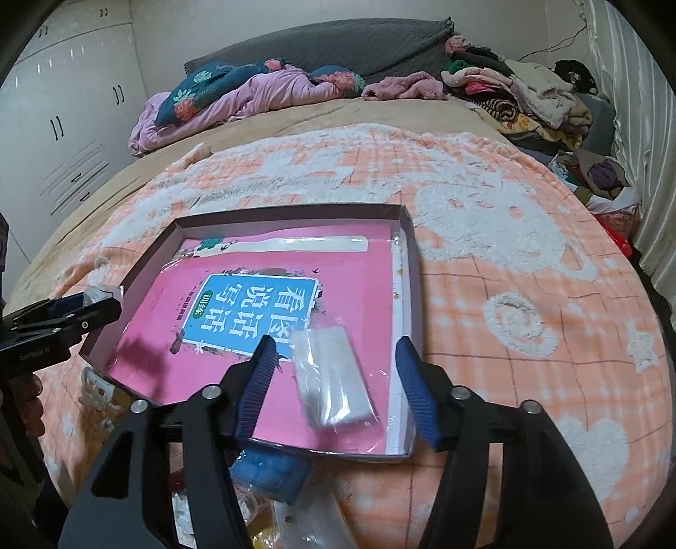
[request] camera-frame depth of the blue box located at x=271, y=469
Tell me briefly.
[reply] Estimated at 4.4 in.
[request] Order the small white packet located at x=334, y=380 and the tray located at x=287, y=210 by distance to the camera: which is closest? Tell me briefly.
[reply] the small white packet
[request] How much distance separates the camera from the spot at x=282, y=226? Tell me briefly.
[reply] Estimated at 11.5 in.
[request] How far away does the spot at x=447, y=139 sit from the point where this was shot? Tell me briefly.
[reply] The depth is 19.8 in.
